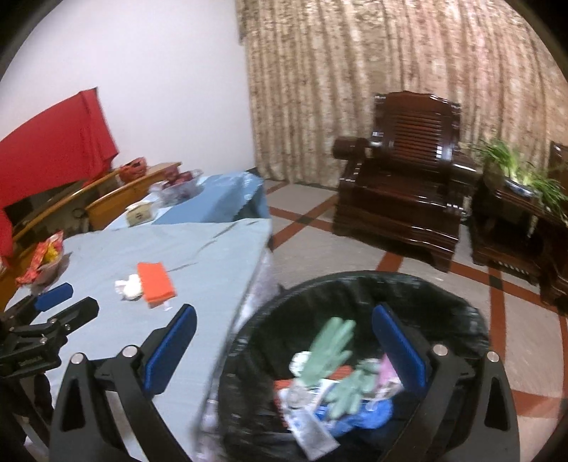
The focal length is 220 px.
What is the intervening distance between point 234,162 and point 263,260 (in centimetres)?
227.0

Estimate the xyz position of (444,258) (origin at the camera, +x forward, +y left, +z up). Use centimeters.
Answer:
(95.9, -88.1, -8.5)

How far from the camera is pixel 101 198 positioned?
105.8 cm

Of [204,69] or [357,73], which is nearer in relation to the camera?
[357,73]

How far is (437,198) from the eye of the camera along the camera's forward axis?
0.976m

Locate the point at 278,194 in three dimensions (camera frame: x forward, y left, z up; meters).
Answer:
(2.186, 0.052, 0.484)

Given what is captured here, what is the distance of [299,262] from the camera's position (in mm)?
1226

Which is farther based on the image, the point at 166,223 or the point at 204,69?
the point at 204,69

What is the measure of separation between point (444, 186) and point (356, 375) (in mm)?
1432

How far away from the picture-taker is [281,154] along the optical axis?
94.07 inches

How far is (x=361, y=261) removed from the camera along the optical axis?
117.5 cm

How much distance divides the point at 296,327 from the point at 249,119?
8.730 feet

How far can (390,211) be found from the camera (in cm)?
109.8

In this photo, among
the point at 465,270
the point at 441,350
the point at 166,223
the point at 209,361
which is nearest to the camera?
the point at 441,350

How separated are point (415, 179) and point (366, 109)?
30.75 inches

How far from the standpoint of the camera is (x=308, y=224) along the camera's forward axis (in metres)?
1.587

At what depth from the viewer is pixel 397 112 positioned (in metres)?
1.288
